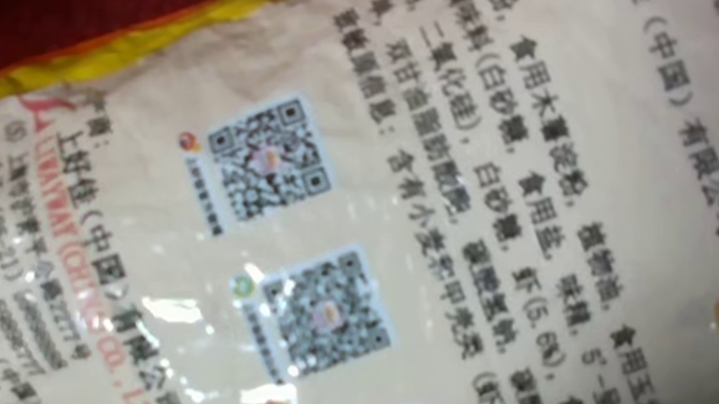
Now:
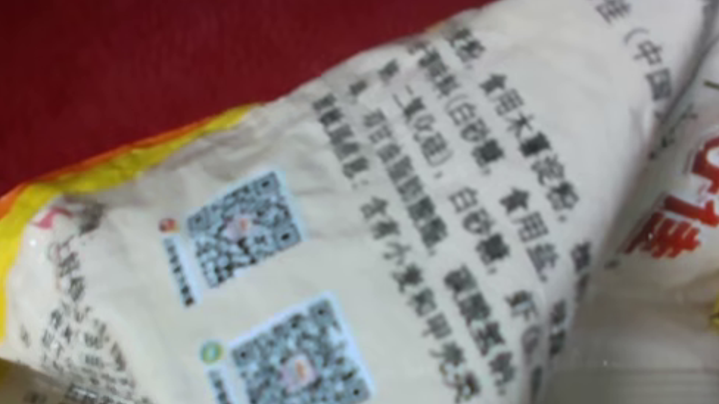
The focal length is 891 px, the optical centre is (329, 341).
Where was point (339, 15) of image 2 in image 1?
out of view
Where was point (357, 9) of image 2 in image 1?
out of view
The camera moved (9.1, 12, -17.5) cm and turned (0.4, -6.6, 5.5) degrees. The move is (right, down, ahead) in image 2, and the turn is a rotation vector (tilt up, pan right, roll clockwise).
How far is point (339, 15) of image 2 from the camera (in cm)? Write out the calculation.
Match in image 1: out of view, so can't triangulate
Depth ≈ 30.9 cm
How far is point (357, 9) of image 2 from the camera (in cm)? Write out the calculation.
Match in image 1: out of view, so can't triangulate
Depth ≈ 30.7 cm
